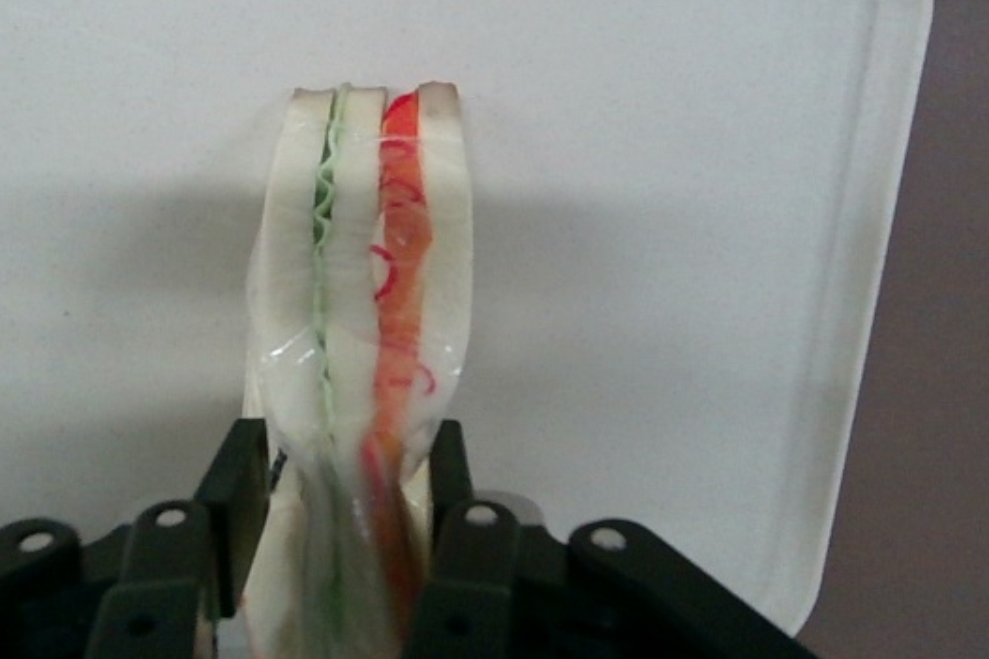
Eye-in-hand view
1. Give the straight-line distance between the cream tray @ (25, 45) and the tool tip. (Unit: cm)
Estimated at 13.1 centimetres.
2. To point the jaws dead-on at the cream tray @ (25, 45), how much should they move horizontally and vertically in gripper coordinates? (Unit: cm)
Move the gripper 8.5 centimetres to the left and 9.3 centimetres up.
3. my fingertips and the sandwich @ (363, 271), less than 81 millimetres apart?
yep
